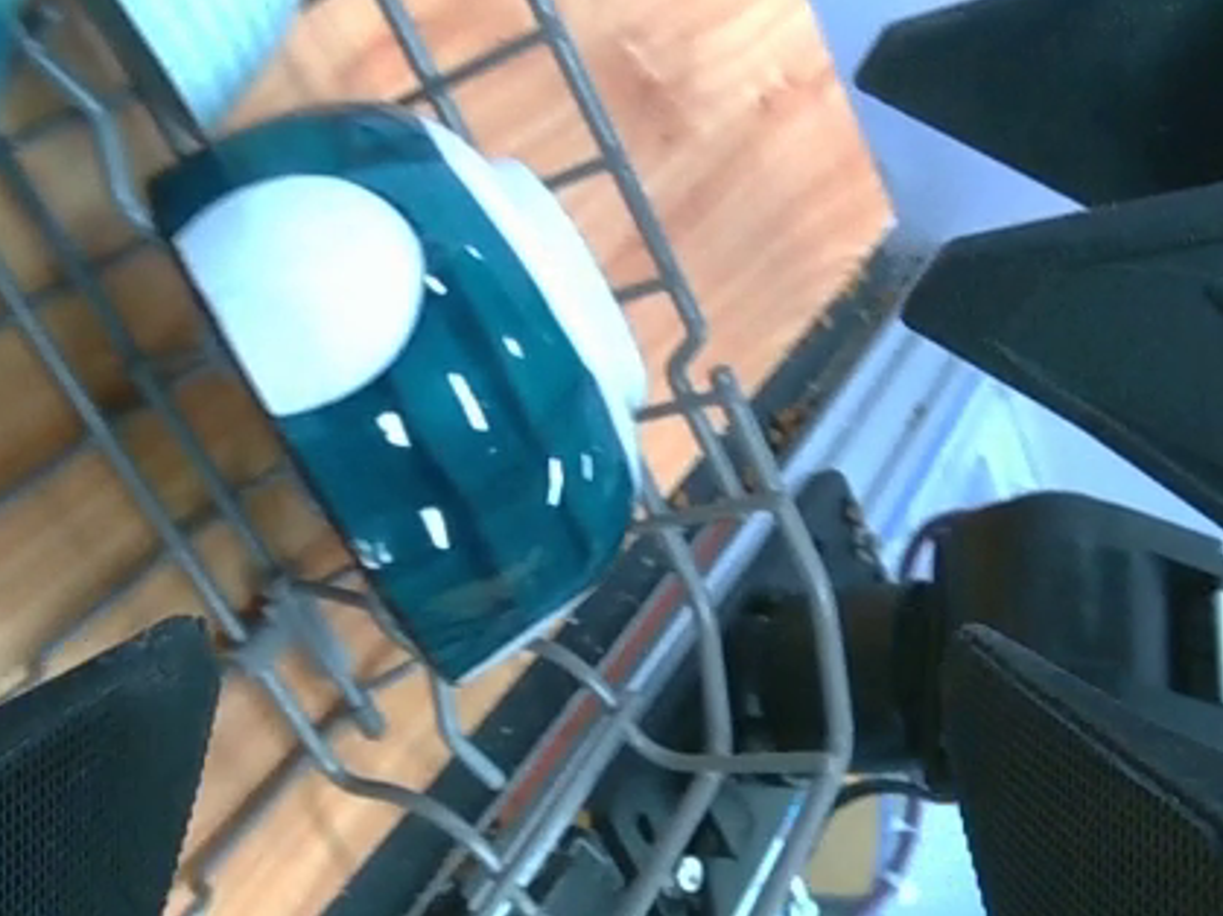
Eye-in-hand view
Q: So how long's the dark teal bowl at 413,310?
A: around 9.6 centimeters
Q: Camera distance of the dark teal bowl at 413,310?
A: The camera is 19.8 centimeters from the dark teal bowl at 413,310.
